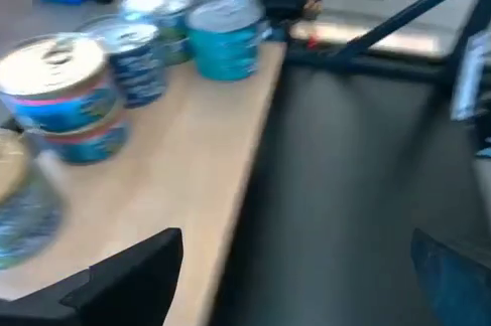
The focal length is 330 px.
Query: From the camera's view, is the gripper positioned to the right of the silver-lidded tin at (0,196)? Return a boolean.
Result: true
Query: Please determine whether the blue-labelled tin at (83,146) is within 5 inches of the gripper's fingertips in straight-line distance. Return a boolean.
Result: false
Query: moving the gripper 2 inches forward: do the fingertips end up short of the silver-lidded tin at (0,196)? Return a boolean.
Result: true
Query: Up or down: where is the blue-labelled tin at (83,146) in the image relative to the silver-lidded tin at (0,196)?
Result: up
